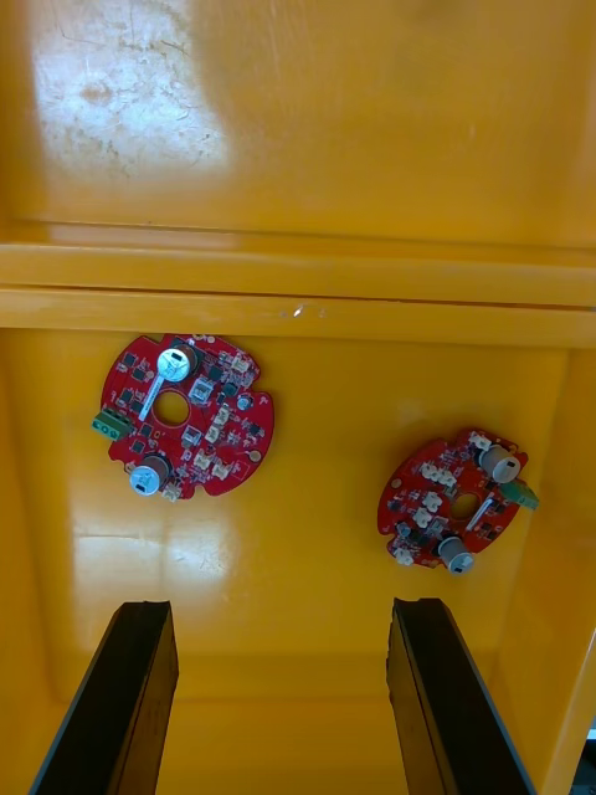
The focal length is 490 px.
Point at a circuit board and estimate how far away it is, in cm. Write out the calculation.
Position in the image: (226, 431)
Opposite edges: (114, 365), (261, 461)
Span in pixels = √((261 − 114)² + (461 − 365)²) = 176 px
Physical span ≈ 9.1 cm
Depth = focal length × physical span / span in pixels = 490 × 9.1 / 176 = 25.3 cm
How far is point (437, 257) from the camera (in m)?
0.193
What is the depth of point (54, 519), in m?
0.282
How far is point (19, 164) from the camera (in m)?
0.221
